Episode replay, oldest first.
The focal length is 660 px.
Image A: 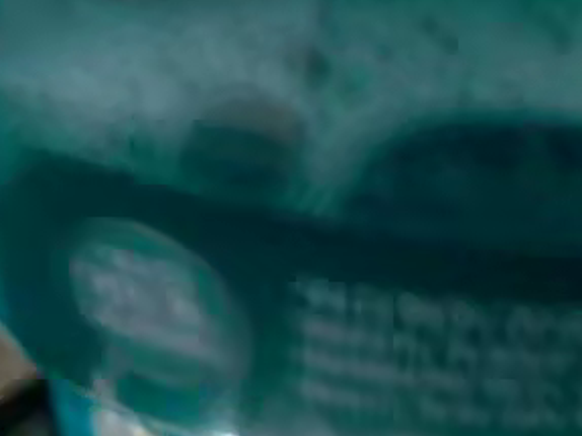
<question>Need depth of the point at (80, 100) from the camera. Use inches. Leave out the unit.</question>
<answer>2.5</answer>
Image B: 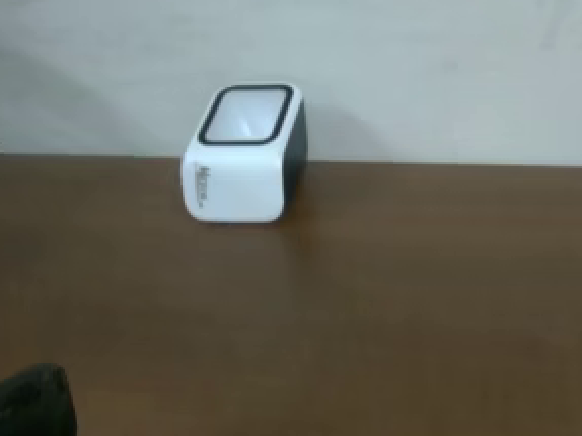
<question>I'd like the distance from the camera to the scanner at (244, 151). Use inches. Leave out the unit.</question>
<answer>22.0</answer>
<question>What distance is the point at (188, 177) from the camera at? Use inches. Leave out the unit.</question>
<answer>22.7</answer>
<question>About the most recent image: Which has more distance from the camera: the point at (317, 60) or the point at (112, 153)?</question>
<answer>point at (112, 153)</answer>
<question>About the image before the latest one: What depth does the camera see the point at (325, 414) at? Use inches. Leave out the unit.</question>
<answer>2.1</answer>
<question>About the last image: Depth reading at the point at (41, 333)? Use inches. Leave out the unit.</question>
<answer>18.9</answer>
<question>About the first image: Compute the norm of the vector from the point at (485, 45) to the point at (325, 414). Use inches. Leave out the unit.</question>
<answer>1.4</answer>
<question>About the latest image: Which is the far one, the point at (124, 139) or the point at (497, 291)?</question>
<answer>point at (124, 139)</answer>
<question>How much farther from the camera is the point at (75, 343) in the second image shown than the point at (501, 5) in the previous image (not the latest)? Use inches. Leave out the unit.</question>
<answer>16.1</answer>
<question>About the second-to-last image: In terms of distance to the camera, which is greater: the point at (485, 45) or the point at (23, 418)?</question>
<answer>point at (23, 418)</answer>
